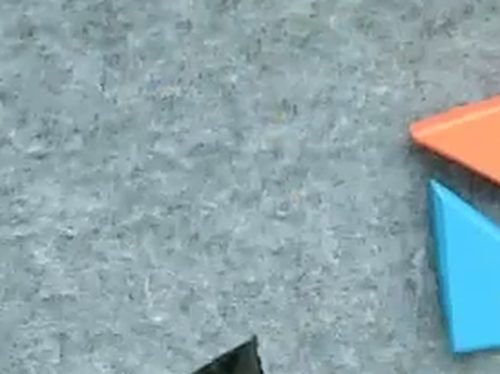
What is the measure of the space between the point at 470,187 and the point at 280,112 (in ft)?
0.131

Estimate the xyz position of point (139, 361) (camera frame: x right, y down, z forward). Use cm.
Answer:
(-2.3, 3.7, 17.5)

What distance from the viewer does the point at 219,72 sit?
16.1 centimetres

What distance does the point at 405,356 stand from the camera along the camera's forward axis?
0.168 meters

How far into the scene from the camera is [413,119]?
15.8 centimetres

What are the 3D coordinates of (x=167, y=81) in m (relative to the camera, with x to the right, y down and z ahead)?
(-0.016, -0.020, 0.163)

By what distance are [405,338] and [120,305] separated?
6.0 centimetres

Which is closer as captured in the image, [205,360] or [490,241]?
[490,241]

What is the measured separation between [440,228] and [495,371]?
36mm

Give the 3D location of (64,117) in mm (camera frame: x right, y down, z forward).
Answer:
(-36, -13, 167)

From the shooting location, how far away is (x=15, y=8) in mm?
164

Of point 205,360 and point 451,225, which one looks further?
point 205,360

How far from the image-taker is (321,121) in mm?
161

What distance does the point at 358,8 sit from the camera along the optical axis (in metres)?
0.156

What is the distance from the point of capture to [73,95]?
16.6 cm

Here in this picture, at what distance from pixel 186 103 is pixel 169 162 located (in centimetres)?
1.3

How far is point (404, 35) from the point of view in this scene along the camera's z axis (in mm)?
156

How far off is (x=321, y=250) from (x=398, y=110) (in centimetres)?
3.2

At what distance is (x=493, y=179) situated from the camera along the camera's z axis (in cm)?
15.8

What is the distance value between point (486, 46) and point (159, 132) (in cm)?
6.5
